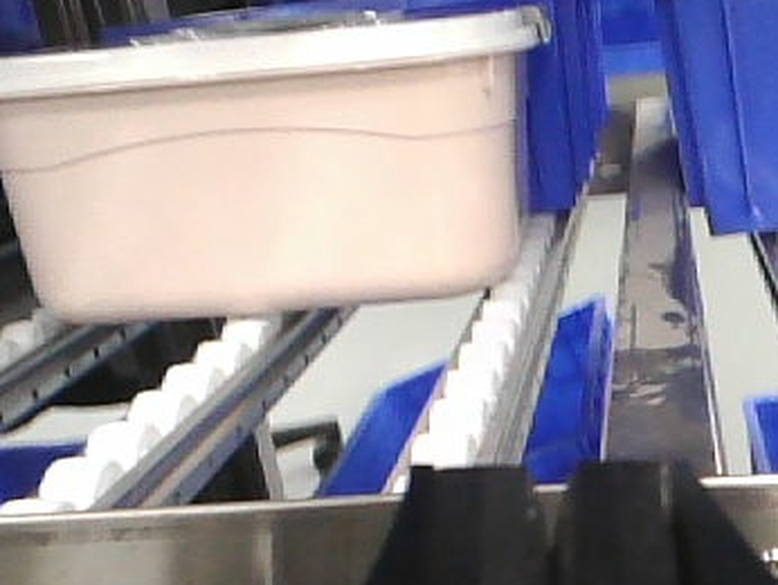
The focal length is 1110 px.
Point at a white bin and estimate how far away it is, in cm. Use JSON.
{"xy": [266, 172], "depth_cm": 56.5}
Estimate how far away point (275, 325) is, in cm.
61.1
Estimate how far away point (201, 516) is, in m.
0.335
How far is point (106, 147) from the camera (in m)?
0.565
